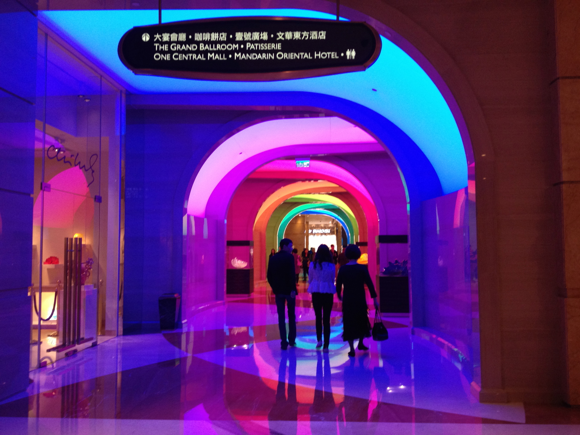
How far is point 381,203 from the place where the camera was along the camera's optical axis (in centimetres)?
1173

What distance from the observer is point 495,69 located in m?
4.29

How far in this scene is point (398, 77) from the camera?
21.6ft

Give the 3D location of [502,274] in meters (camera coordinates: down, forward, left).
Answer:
(0.50, 4.20, -1.86)

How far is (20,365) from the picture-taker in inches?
176

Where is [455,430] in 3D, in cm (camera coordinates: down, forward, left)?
(151, 340, -117)

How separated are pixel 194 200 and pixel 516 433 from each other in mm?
8711

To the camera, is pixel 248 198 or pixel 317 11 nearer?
pixel 317 11

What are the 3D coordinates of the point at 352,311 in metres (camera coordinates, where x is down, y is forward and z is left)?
(1.20, 6.10, -0.79)

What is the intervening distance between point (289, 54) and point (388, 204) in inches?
349

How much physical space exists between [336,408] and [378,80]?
15.7ft

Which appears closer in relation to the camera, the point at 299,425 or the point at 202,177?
the point at 299,425

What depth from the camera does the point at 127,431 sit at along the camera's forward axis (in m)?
3.38

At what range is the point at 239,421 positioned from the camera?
3.59 metres

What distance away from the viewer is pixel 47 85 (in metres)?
5.85

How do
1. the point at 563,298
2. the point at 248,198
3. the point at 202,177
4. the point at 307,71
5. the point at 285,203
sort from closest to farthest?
the point at 307,71 < the point at 563,298 < the point at 202,177 < the point at 248,198 < the point at 285,203

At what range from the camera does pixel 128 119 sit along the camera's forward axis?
29.7 ft

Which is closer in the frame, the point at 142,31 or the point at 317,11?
the point at 142,31

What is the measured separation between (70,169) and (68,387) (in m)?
2.95

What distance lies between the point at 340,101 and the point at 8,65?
5.28 meters

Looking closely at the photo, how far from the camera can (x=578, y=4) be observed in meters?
4.07

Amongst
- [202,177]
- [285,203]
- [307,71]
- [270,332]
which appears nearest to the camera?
[307,71]

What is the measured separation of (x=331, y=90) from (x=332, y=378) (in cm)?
490
